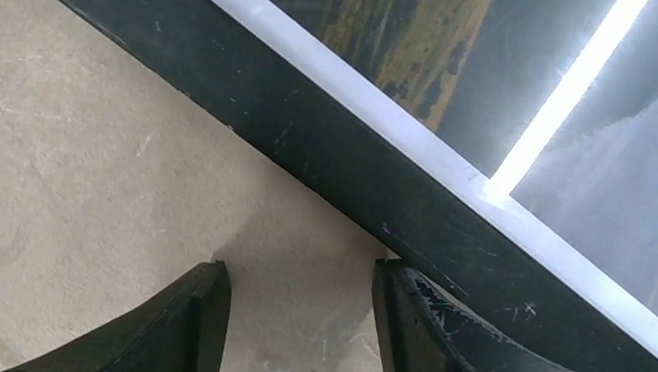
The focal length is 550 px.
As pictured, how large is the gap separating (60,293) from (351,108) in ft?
0.308

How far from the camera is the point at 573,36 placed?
13.5cm

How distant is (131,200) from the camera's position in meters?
0.145

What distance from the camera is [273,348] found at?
158 millimetres

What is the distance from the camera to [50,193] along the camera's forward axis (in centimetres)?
14.3

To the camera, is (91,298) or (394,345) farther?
(91,298)

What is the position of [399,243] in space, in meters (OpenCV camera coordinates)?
(0.018, 0.014, 0.136)

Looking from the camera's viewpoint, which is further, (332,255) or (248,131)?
(332,255)

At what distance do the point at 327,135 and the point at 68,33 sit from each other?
0.069m

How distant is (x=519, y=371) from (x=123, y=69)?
114mm

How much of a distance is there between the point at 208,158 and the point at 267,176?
0.016 meters

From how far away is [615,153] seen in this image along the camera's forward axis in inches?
5.67

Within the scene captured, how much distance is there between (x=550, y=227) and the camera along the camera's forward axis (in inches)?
5.77

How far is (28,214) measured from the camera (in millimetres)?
144

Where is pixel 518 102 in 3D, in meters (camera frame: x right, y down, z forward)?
(0.048, -0.021, 0.139)

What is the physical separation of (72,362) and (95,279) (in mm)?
75

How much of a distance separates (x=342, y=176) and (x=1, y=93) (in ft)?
0.288

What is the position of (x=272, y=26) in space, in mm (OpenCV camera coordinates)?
(-13, -38, 129)

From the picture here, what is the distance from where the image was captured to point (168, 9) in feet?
0.394

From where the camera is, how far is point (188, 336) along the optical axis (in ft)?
0.350

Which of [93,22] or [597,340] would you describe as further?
[597,340]
